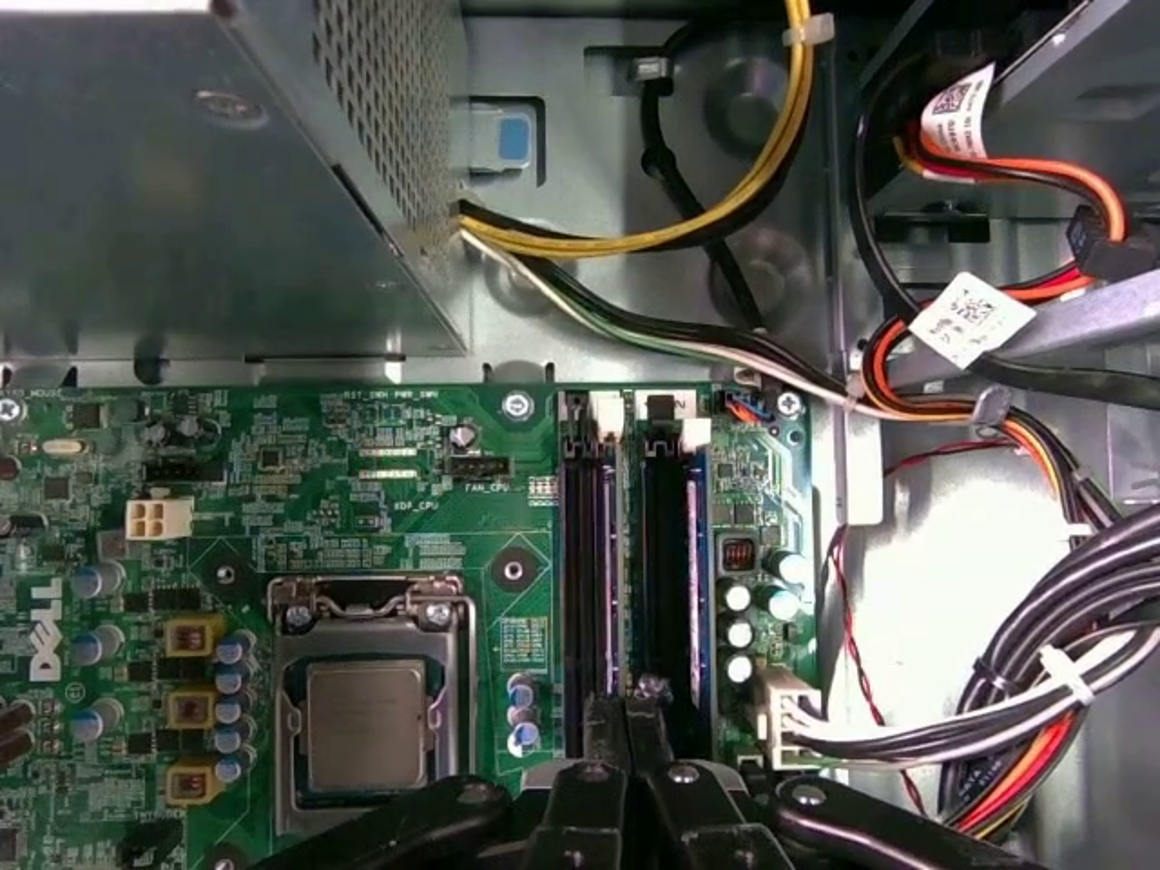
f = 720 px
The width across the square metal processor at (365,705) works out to 3 cm.
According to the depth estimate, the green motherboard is 18 cm from the camera.
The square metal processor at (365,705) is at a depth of 18 cm.
